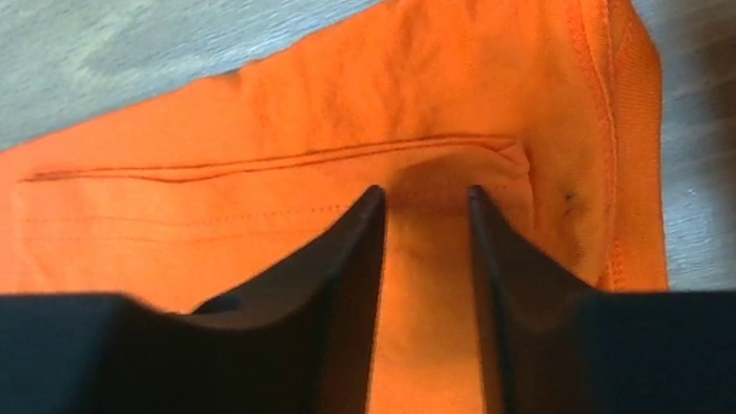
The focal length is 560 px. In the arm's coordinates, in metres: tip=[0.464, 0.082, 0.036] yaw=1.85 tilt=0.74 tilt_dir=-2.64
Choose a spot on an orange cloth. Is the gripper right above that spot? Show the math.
Orange cloth: at (507, 78)
Spot straight below the gripper: (426, 196)
Error right in the image ≈ 0.021 m
Error up in the image ≈ 0.031 m
Image right, in the arm's axes = (cos(yaw), sin(yaw)) = (cos(1.85), sin(1.85)) = (-0.276, 0.961)
Image up, in the arm's axes = (-sin(yaw), cos(yaw)) = (-0.961, -0.276)
Move = error right × image right + error up × image up = 0.021 × (-0.276, 0.961) + 0.031 × (-0.961, -0.276) = (-0.036, 0.012) m
Goal = tip + move = (0.464, 0.082) + (-0.036, 0.012) = (0.428, 0.094) m
Distance to move = √((-0.036)² + 0.012²) = 0.038 m
Lined up (within 0.02 m)? 0.038 ≥ 0.02, so no
